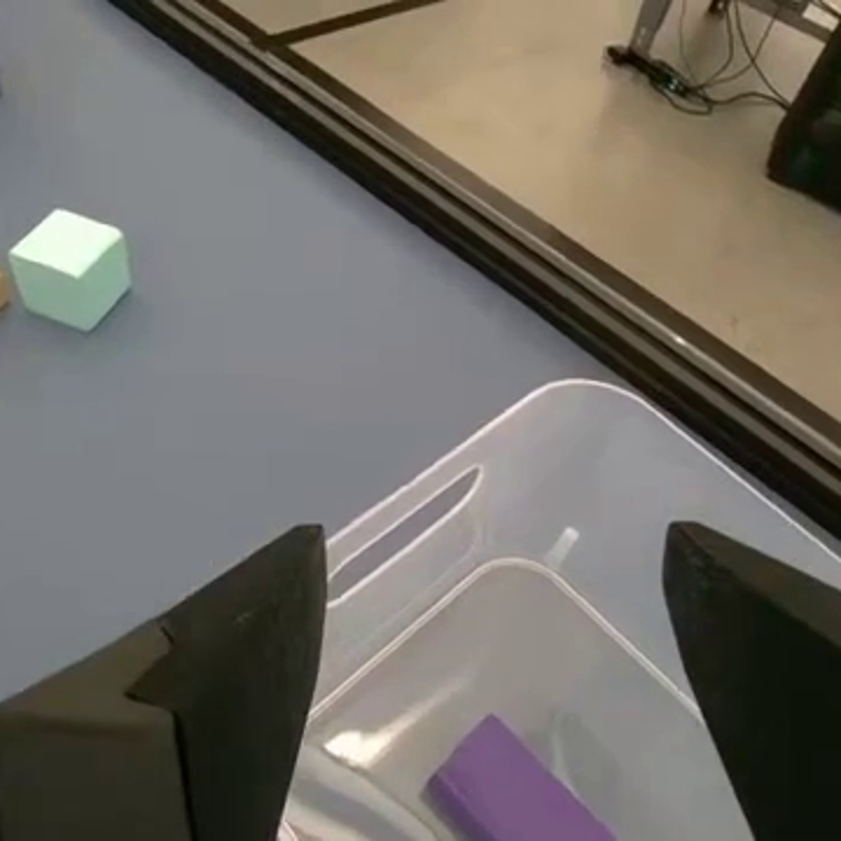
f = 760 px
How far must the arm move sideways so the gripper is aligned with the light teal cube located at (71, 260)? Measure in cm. left by 13.9 centimetres
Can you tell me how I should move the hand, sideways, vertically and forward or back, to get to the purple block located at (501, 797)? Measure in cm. right by 1.2 centimetres; down by 10.7 centimetres; forward by 5.7 centimetres
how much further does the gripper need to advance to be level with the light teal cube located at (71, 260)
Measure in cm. 18.7 centimetres
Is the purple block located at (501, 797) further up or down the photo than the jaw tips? down
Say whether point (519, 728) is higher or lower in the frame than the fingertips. lower
